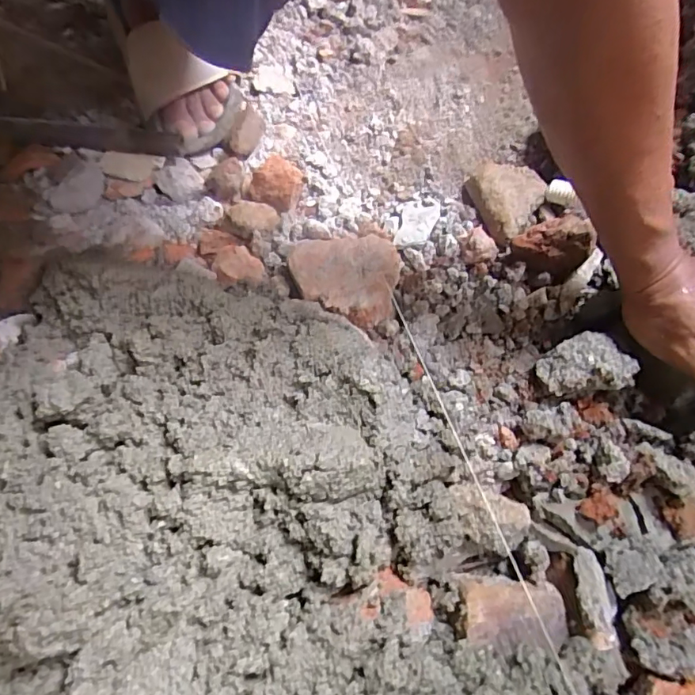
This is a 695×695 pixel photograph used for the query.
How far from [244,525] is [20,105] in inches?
20.50

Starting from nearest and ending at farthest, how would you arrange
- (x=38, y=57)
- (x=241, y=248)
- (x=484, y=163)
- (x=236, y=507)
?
(x=236, y=507), (x=241, y=248), (x=484, y=163), (x=38, y=57)

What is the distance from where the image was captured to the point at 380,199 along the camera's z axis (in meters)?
0.500

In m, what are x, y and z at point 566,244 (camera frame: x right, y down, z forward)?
(0.180, -0.085, 0.417)

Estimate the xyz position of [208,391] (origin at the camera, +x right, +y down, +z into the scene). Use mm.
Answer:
(-98, 31, 357)

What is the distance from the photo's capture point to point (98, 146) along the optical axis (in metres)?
0.495

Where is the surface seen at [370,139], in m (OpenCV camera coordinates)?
(0.024, -0.220, 0.535)

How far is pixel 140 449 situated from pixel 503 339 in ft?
0.953

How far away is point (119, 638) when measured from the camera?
253 mm

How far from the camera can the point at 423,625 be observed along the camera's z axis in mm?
300

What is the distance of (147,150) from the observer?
1.577 feet

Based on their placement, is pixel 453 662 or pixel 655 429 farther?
pixel 655 429

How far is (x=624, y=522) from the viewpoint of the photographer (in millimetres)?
346

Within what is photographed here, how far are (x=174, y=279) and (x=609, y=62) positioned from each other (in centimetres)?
31.4

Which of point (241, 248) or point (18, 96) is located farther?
point (18, 96)

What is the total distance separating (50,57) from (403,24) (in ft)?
1.360

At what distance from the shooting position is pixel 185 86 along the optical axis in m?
0.529

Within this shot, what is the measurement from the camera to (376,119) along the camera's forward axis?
1.798 feet

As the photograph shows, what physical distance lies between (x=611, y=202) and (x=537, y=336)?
13.2cm

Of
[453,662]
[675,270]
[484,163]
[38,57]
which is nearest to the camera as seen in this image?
[453,662]

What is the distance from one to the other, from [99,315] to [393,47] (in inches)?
18.13

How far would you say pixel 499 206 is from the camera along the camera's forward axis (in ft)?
1.507

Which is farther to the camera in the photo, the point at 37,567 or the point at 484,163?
the point at 484,163
